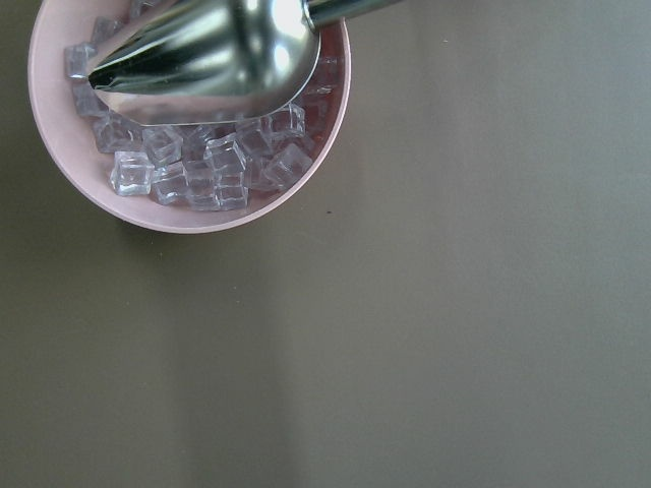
Pick the nearer of the surface at (x=222, y=302) and the surface at (x=332, y=140).
=> The surface at (x=332, y=140) is closer to the camera.
What depth would a depth sensor at the camera report for the surface at (x=243, y=182)?
=> Depth: 33.0 centimetres.
How far apart, point to point, are the surface at (x=316, y=41) and the surface at (x=332, y=140)?
=> Around 6.0 centimetres, point to point.
Estimate the real-world distance between the surface at (x=432, y=430) and the surface at (x=243, y=182).
=> The distance is about 24.9 centimetres.
